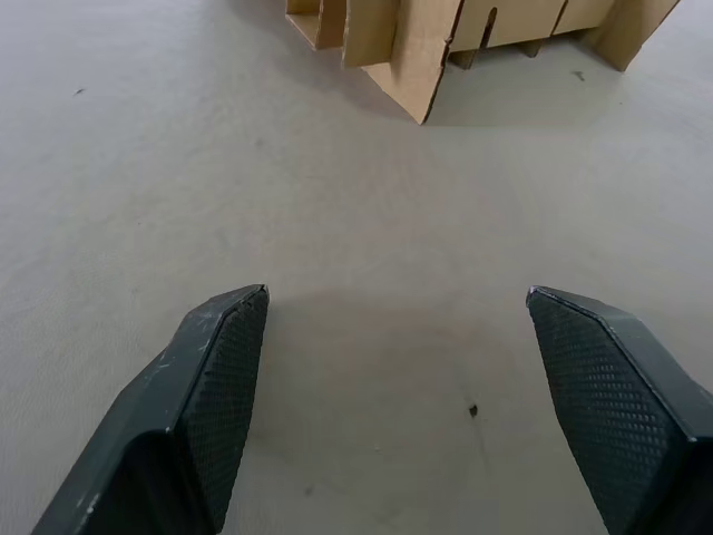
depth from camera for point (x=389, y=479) It's about 88 millimeters away.
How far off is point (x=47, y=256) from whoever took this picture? Looks like 107 millimeters.
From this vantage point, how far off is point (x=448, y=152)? Close to 158 millimeters.
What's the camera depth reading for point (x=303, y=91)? 170 millimeters from the camera.
